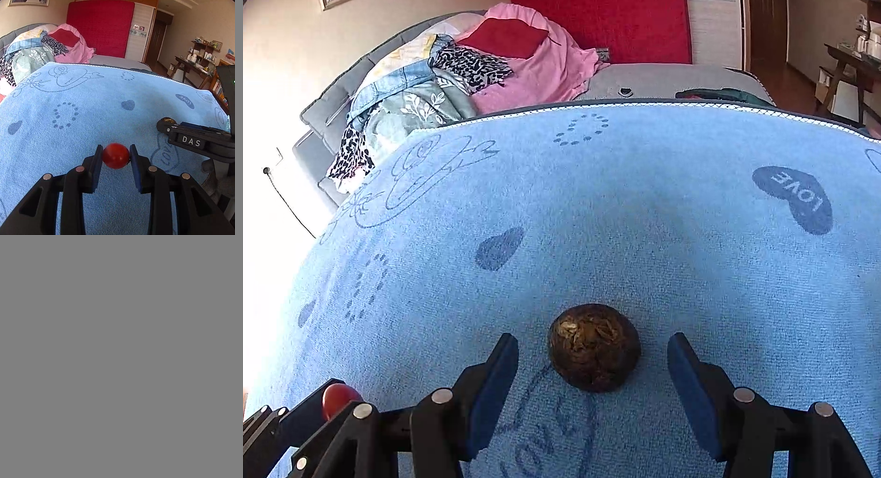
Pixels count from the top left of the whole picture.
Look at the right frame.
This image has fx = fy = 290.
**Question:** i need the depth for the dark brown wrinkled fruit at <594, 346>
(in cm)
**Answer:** I'd say 11.5 cm.

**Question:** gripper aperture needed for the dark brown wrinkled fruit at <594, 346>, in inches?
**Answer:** 1.6 in, roughly.

